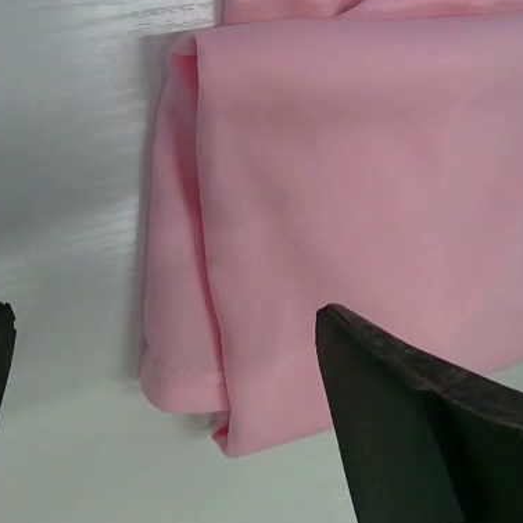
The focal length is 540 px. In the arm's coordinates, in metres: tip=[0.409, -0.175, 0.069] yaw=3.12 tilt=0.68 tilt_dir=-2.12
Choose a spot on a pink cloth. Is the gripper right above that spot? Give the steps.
Pink cloth: pixel (403, 154)
Where the gripper would land: (114, 254)
Offset right in the picture ≈ 0.104 m
Offset up in the picture ≈ 0.033 m
Picture right, in the arm's axes = (cos(yaw), sin(yaw)) = (cos(3.12), sin(3.12)) = (-1.000, 0.022)
Picture up, in the arm's axes = (-sin(yaw), cos(yaw)) = (-0.022, -1.000)
Move = offset right × picture right + offset up × picture up = 0.104 × (-1.000, 0.022) + 0.033 × (-0.022, -1.000) = (-0.105, -0.031) m
Target = tip + move = (0.409, -0.175) + (-0.105, -0.031) = (0.304, -0.206) m
Distance to move = √((-0.105)² + (-0.031)²) = 0.109 m
Lined up (within 0.02 m)? 0.109 ≥ 0.02, so no
